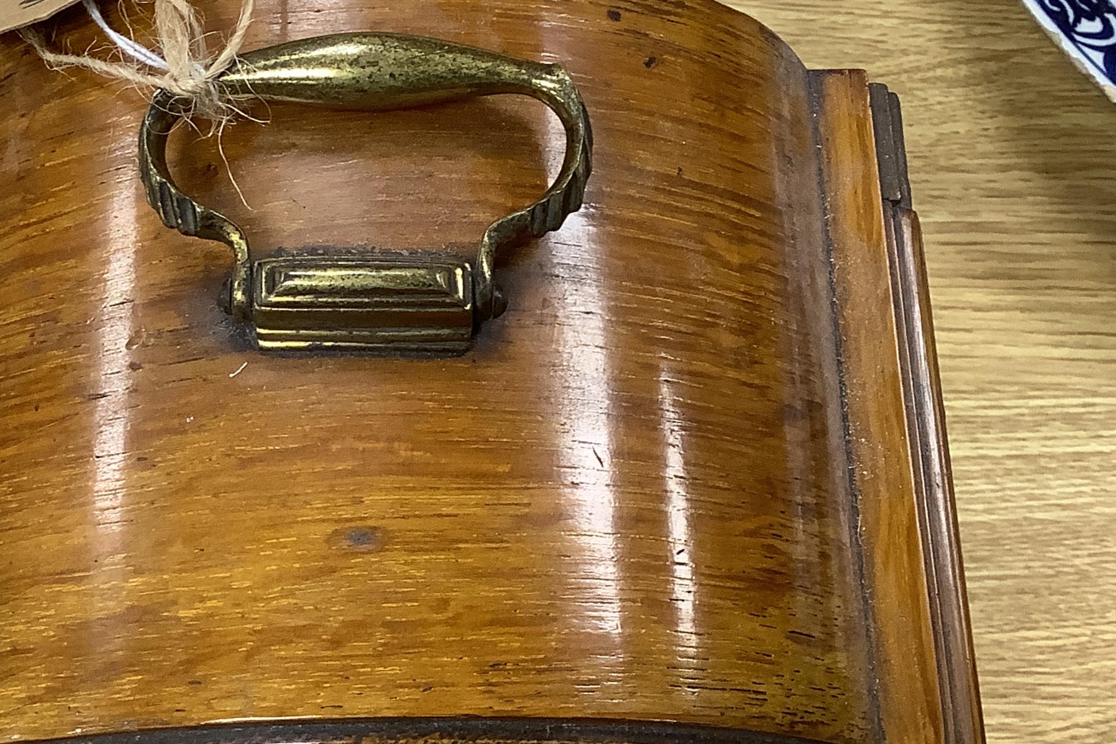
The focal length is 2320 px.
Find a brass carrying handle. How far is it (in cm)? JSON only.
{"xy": [348, 274], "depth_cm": 37.9}
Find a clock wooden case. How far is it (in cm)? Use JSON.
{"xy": [372, 491], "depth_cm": 38.1}
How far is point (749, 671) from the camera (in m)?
0.391
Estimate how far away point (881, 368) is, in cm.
43.4
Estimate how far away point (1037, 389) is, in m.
0.615
